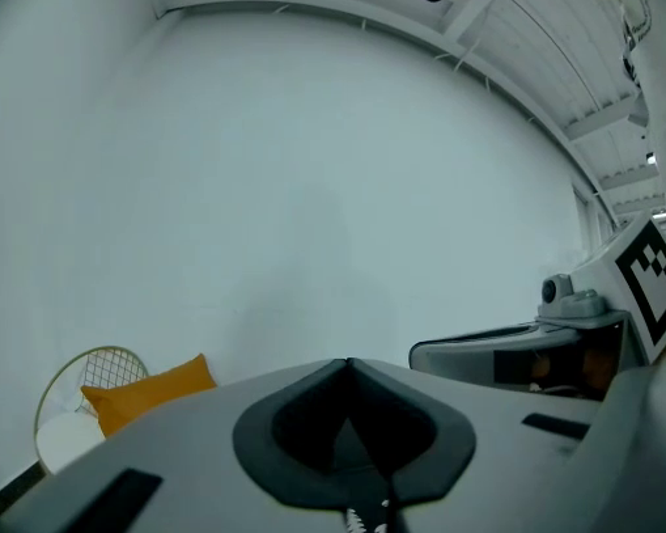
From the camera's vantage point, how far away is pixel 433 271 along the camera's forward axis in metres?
0.878

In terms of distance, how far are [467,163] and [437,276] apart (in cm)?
79.5

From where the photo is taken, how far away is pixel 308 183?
0.794 metres

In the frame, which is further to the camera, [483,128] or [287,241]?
[483,128]

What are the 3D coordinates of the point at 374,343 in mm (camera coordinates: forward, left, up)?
(784, -172, -325)

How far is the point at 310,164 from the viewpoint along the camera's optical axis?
80.2cm

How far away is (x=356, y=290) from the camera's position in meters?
0.793

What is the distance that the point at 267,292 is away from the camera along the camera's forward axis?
72.6 cm

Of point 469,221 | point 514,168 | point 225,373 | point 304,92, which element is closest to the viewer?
point 225,373

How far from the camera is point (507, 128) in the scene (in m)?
1.158

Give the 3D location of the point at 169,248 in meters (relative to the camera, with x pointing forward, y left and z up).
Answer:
(0.653, 0.634, 0.069)

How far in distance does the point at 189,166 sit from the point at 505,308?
1851 mm

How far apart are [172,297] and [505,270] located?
68.95 inches

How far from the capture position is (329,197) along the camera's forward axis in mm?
807

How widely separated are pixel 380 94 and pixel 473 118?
2.606ft

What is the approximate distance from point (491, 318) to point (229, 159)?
157.8 centimetres

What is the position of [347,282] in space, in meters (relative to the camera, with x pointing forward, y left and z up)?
(0.789, -0.057, -0.063)

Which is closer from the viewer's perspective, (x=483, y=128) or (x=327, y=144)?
(x=327, y=144)

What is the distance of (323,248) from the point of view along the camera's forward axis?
0.785 meters

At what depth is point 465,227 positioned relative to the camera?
37.34 inches

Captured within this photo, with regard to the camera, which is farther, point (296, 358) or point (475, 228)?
point (475, 228)

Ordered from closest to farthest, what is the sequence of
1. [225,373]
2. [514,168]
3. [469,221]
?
[225,373] → [469,221] → [514,168]

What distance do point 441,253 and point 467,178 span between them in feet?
1.812
